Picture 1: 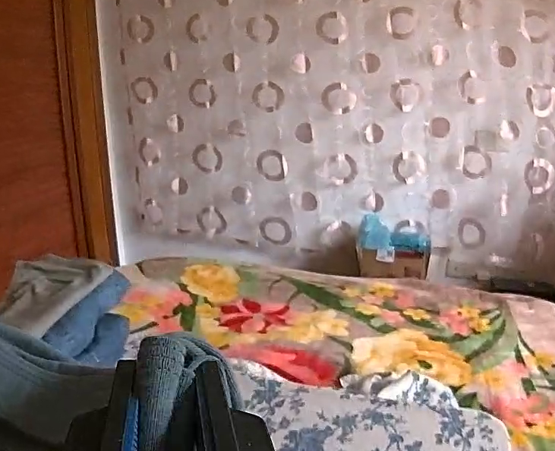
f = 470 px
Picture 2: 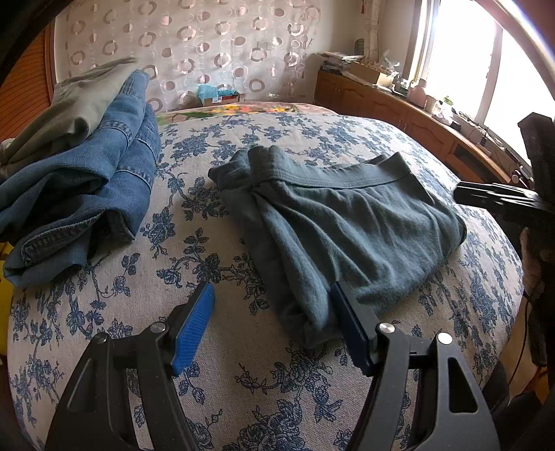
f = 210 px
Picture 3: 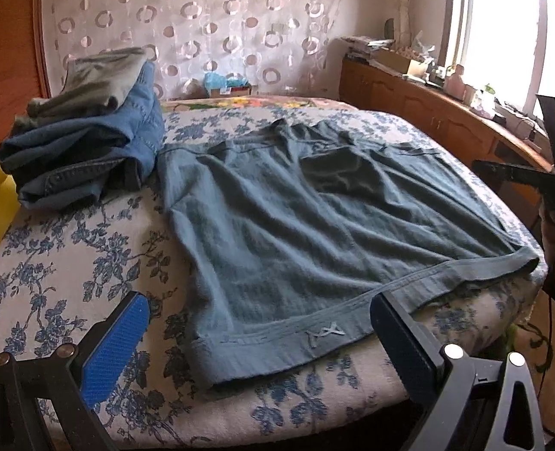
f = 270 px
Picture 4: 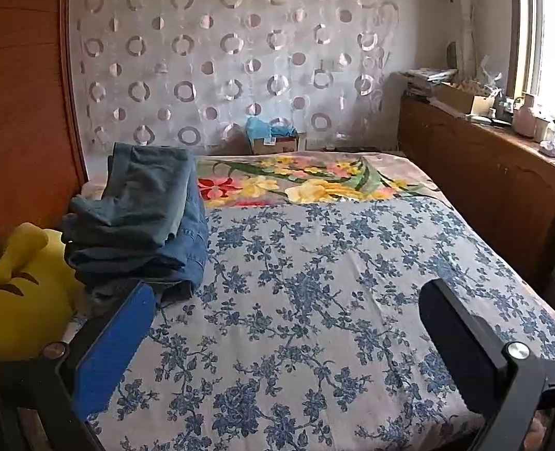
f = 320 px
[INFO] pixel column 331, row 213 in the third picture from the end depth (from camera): 14.5 centimeters.
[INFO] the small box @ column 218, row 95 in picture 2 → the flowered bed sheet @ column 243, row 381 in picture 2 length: 194.8 centimeters.
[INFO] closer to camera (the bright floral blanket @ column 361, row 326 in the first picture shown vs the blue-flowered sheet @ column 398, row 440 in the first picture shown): The blue-flowered sheet.
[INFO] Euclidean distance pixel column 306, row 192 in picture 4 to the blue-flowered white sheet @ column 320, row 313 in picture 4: 88.5 centimeters.
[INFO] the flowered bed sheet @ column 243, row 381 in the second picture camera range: 9.4 centimeters.
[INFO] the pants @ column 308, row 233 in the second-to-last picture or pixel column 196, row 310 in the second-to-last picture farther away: The pants @ column 308, row 233 in the second-to-last picture.
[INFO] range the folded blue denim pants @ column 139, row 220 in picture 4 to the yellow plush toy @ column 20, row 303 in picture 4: 34.5 centimeters.
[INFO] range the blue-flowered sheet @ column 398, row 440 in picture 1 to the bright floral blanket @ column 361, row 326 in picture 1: 81.6 centimeters.
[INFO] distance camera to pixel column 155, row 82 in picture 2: 125.9 centimeters.
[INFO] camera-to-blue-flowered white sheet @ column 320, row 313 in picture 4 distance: 39.7 centimeters.
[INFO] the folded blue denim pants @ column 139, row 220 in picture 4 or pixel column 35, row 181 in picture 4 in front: The folded blue denim pants @ column 139, row 220 in picture 4.
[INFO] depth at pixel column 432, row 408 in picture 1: 42.4 centimeters.
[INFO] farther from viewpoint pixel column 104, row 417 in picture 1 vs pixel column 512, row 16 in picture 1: Pixel column 512, row 16 in picture 1.
